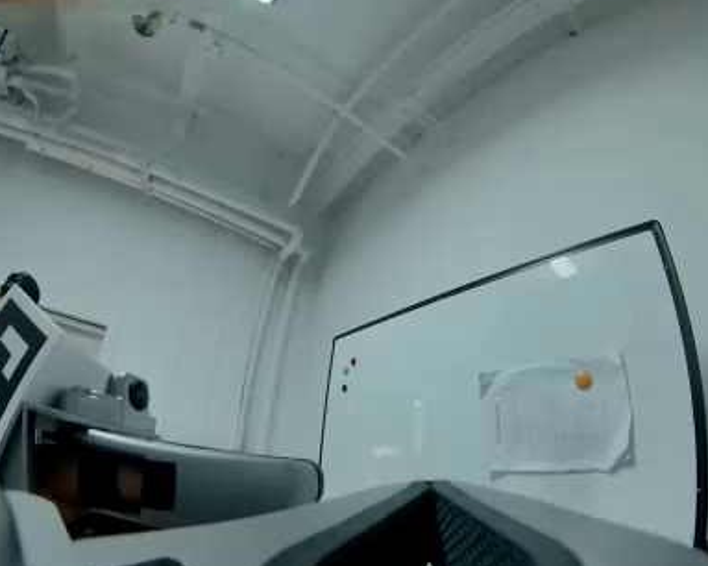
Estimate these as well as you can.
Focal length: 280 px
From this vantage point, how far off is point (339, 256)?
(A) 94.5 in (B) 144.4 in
A
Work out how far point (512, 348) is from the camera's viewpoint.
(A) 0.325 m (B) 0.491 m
B
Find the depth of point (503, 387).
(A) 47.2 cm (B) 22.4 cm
A
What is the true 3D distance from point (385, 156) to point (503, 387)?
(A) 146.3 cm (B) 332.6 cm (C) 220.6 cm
C
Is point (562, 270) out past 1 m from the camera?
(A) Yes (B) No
B
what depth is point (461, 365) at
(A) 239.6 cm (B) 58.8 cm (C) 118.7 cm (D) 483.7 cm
B
